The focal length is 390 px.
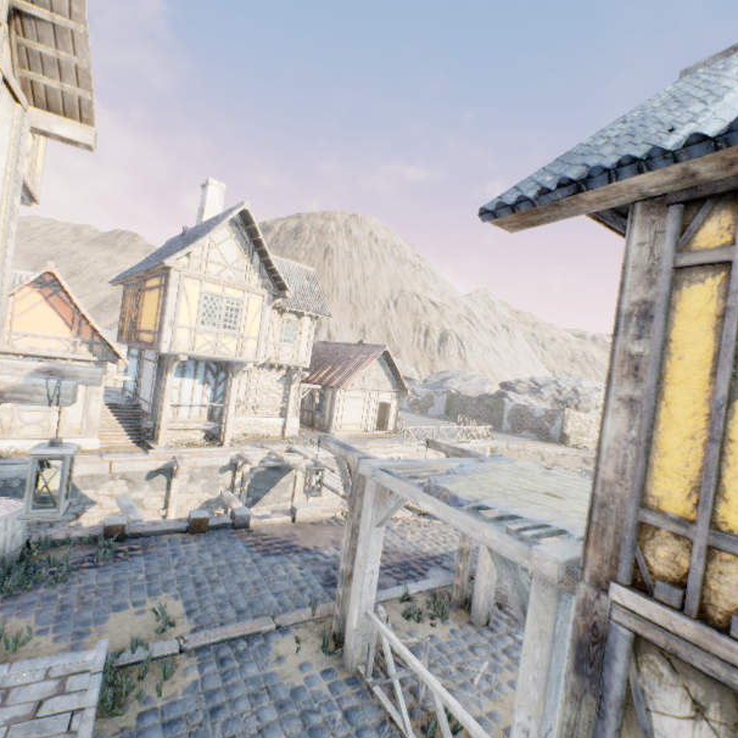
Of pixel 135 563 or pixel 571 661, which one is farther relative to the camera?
pixel 135 563

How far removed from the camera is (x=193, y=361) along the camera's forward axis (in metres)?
16.9

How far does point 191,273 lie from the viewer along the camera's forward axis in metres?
14.4

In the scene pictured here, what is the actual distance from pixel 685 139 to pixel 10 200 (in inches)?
257

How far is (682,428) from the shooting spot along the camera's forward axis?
2.63 m

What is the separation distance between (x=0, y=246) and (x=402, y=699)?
730 centimetres

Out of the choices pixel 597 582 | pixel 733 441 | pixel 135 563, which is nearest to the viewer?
pixel 733 441

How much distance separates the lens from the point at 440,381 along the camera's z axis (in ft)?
163

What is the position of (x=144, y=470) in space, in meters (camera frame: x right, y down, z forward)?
(-8.13, 3.66, 13.88)

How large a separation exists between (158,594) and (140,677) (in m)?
1.87

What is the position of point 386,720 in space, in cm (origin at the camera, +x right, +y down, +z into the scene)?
(21, 444, 492)

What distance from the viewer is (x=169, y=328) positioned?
46.4 feet

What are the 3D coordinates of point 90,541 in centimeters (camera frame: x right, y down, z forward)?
(-582, 359, 801)

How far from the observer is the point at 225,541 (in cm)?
889

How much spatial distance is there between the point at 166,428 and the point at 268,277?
7438mm

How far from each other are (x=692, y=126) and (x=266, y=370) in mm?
20080

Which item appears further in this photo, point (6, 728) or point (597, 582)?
point (6, 728)

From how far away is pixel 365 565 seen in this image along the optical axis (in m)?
5.58

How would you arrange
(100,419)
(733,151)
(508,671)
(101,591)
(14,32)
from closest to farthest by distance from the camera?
(733,151), (14,32), (508,671), (101,591), (100,419)

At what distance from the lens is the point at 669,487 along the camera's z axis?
2.65 metres

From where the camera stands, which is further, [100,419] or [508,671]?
[100,419]

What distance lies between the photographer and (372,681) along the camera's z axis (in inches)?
209

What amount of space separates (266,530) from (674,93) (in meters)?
10.7
